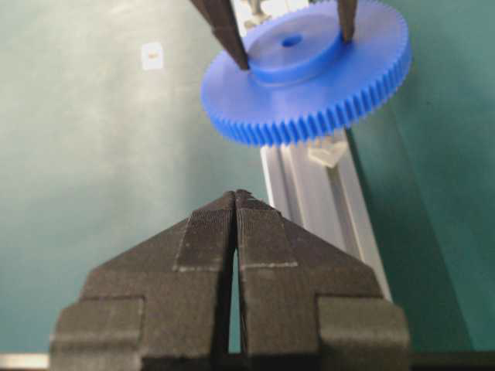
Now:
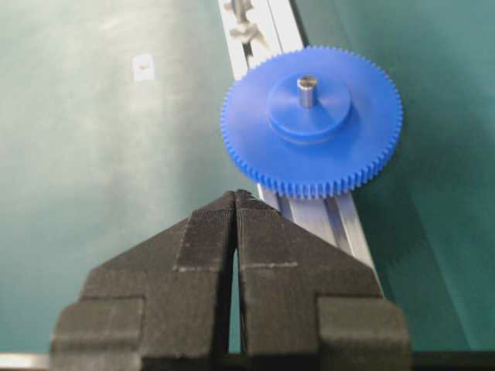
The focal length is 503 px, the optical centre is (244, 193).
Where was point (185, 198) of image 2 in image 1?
[191, 195]
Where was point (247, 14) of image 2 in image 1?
[263, 5]
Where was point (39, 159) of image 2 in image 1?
[43, 148]
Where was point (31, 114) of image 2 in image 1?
[35, 100]
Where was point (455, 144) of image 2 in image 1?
[473, 152]
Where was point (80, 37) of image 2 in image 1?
[87, 21]
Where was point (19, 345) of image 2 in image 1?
[18, 340]
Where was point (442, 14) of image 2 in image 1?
[464, 12]
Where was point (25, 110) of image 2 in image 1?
[29, 96]
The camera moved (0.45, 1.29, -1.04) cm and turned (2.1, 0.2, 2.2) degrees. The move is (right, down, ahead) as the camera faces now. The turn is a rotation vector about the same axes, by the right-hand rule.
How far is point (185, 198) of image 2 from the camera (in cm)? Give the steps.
In image 1: (191, 195)
Lens distortion: small
Corrected for the turn = (191, 195) rotated by (-2.1, -0.2, -2.2) degrees = (190, 216)
Parallax in y = 216 − 198 = 18 px
Pixels from centre = 216 − 193 = 23 px
Depth = (focal length × move down − pixels from centre × move ahead) / parallax = (503 × 1.29 − 23 × (-1.04)) / 18 = (648.87 − (-23.92)) / 18 = 672.79 / 18 = 37.4 cm
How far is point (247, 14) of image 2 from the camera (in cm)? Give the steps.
In image 1: (263, 5)
Lens distortion: small
Corrected for the turn = (263, 5) rotated by (-2.1, -0.2, -2.2) degrees = (254, 25)
Parallax in y = 25 − 14 = 11 px
Pixels from centre = 25 − 193 = -168 px
Depth = (focal length × move down − pixels from centre × move ahead) / parallax = (503 × 1.29 − (-168) × (-1.04)) / 11 = (648.87 − 174.72) / 11 = 474.15 / 11 = 43.1 cm
